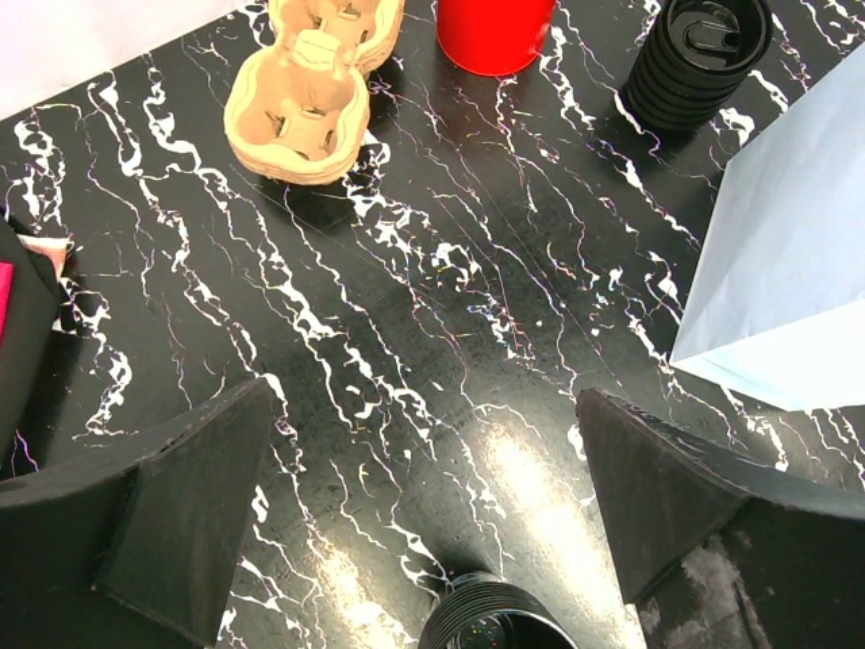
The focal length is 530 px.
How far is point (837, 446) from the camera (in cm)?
44.2
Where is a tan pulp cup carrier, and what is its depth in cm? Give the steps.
Location: (299, 102)
Edges: (247, 59), (368, 99)
Apparent span = sqrt((368 - 247)^2 + (99 - 59)^2) = 127 px
Actual span ≈ 10.3 cm
Depth = focal length * actual span / apparent span = 530 * 10.3 / 127 = 43.0 cm
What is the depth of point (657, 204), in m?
0.482
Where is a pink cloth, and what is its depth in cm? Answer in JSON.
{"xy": [7, 269], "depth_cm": 38.7}
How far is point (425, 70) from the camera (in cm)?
50.1
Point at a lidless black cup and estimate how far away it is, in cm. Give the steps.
Location: (704, 46)
Edges: (649, 35), (741, 81)
Apparent span = sqrt((741 - 649)^2 + (81 - 35)^2) = 103 px
Actual span ≈ 8.3 cm
Depth = focal length * actual span / apparent span = 530 * 8.3 / 103 = 42.7 cm
